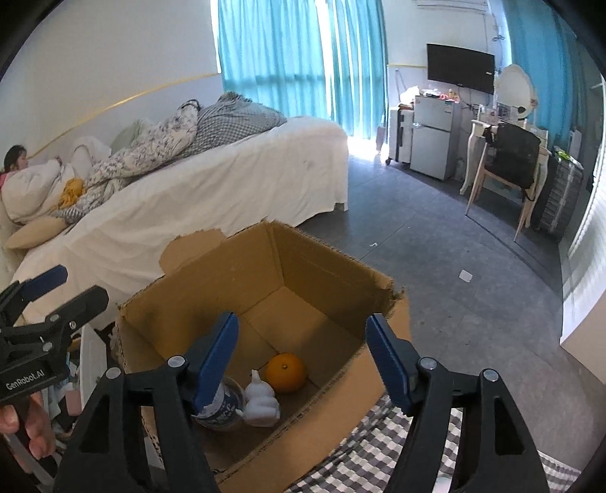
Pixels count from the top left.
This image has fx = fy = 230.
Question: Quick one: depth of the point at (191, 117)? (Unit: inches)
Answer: 39.5

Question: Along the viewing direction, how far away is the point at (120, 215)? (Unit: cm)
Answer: 67.4

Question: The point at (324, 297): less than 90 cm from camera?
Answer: Yes

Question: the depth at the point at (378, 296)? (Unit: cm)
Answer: 25.7

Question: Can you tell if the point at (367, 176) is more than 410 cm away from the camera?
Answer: No

